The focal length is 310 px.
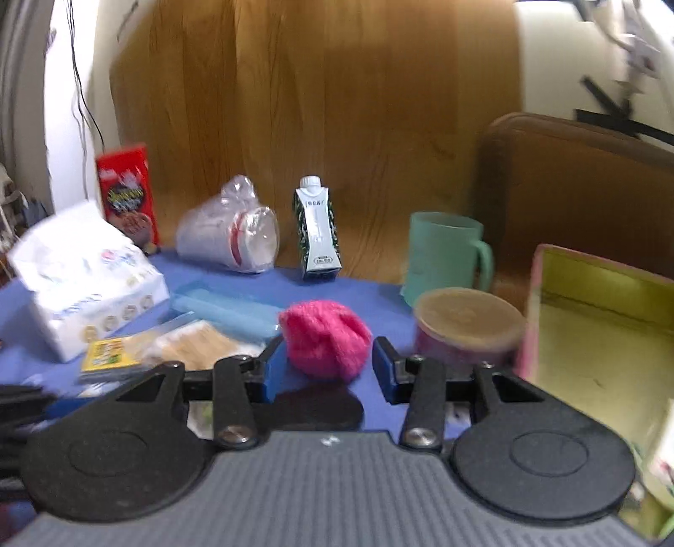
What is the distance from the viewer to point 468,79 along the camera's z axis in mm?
304

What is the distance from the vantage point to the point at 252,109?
0.423 metres

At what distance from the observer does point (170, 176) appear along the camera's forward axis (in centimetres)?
53.2

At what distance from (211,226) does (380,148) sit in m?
0.249

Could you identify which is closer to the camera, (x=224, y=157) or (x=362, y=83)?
(x=362, y=83)

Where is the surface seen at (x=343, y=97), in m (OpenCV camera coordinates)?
(0.023, -0.229, 0.371)

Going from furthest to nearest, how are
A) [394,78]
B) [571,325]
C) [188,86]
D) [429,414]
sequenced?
[188,86] → [394,78] → [571,325] → [429,414]

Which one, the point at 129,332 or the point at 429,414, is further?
the point at 129,332

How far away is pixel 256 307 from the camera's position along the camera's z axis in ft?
0.889

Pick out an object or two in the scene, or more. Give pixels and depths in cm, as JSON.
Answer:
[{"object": "pink knitted soft ball", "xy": [325, 344], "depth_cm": 20.6}, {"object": "lidded round tub", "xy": [467, 326], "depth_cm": 19.5}]

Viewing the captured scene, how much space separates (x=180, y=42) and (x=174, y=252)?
0.386 m

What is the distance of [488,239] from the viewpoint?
351 mm

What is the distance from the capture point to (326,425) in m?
0.165

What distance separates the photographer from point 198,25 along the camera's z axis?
0.383 metres

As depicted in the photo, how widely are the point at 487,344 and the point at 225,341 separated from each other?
175 mm

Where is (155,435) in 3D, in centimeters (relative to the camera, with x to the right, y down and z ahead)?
(-3.3, 3.2, 4.7)

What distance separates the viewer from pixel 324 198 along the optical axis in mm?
399

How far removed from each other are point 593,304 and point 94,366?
0.508 metres
